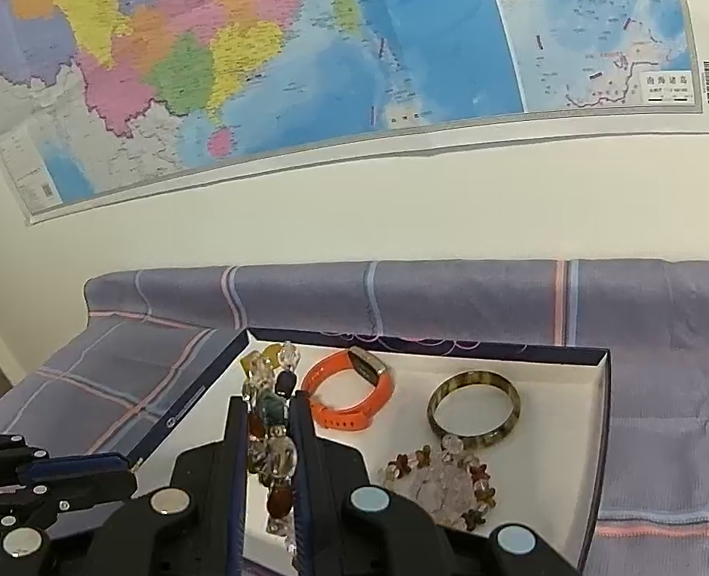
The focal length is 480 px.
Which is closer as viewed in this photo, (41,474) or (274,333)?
(41,474)

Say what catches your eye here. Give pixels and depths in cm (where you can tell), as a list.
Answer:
- mixed-bead necklace (274,439)
- tray (600,455): 22.0 cm

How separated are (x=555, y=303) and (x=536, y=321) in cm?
2.2

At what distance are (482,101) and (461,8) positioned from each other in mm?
68

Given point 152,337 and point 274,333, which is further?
point 152,337

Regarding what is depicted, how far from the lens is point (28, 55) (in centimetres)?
46.3

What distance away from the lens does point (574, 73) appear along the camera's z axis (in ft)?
0.89

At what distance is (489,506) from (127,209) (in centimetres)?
52.8

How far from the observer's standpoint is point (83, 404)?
412mm

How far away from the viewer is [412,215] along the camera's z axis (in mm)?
391

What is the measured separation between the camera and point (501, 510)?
0.23 metres

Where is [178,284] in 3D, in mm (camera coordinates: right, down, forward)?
(-210, -4, 542)

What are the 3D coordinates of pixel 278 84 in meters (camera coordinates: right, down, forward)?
(-0.059, -0.170, 0.368)

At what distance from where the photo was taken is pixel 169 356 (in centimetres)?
45.3

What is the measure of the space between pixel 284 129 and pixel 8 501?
0.35 m

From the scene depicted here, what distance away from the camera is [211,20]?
1.153ft

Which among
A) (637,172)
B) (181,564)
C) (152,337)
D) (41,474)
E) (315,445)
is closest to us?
(181,564)

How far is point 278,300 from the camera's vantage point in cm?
47.0
